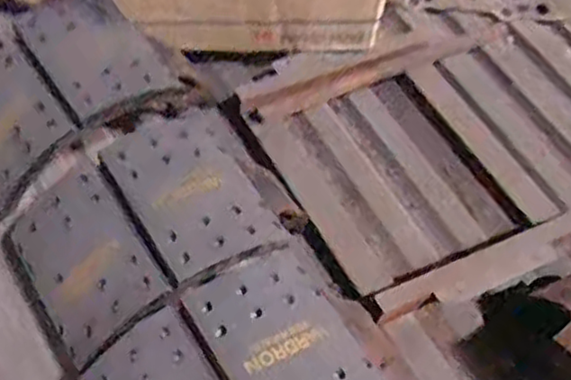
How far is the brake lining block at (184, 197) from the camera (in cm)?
78.3
